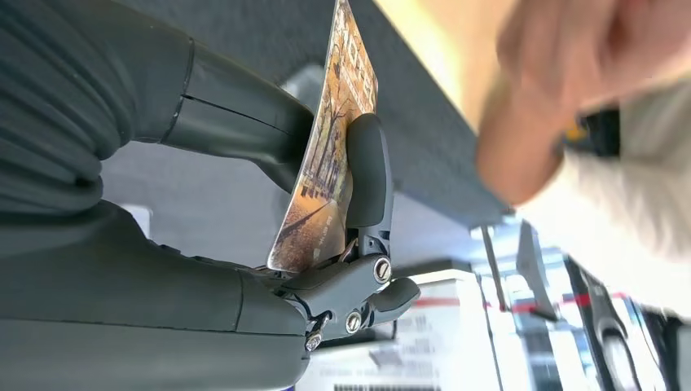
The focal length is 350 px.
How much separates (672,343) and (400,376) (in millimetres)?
4179

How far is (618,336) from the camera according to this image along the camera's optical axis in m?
1.466

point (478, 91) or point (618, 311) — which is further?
point (618, 311)

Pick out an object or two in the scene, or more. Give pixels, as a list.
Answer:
- card (326, 155)

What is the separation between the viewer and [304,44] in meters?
1.277

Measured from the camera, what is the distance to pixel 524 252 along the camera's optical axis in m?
3.410

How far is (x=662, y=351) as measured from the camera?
139.9 cm

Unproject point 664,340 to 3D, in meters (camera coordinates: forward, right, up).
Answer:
(1.392, 1.280, -0.563)

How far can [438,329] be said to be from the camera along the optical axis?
502.0 cm

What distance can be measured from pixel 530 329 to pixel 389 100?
507.5cm

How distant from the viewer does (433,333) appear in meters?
5.022

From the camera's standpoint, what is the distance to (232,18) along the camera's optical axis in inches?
44.97

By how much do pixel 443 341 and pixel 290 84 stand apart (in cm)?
459.9

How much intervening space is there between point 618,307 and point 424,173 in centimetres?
130.1

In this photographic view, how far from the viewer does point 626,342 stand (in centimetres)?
145.6

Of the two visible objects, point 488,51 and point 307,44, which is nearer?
point 488,51

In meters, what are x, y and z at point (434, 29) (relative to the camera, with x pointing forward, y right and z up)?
(0.319, 0.083, 0.155)

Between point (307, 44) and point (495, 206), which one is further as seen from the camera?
point (495, 206)
